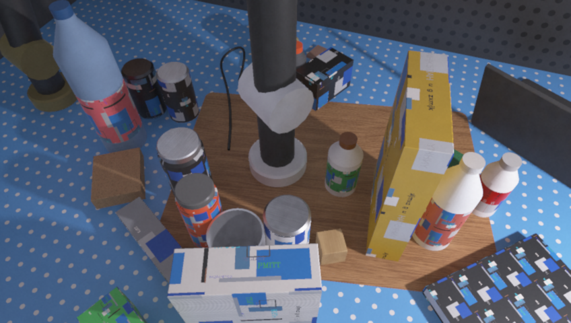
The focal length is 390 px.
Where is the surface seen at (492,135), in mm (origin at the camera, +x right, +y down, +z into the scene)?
(438, -55, 832)

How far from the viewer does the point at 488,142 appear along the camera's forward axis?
0.830 meters

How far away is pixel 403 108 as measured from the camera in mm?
504

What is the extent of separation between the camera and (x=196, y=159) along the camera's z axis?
2.153 ft

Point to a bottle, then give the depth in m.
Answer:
(451,203), 0.568 m

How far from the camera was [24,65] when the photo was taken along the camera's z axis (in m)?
0.791

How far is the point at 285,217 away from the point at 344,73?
0.425 metres

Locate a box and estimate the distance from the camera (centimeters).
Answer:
(246, 284), 44.3 centimeters

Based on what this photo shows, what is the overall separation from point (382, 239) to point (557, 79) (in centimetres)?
68.5

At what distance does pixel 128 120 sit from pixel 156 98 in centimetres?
10.2

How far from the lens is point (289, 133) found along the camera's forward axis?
0.687 meters

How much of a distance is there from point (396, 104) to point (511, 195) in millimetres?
345

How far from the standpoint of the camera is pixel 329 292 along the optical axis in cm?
63.7

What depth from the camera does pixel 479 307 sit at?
0.595 metres

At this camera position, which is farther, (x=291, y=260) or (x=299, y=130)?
(x=299, y=130)

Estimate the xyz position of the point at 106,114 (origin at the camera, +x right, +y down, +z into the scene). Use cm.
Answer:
(-32.9, -8.7, 72.4)

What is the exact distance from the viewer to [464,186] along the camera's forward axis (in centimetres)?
55.3

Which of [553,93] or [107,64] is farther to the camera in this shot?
[553,93]

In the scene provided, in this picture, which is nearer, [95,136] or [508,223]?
[508,223]
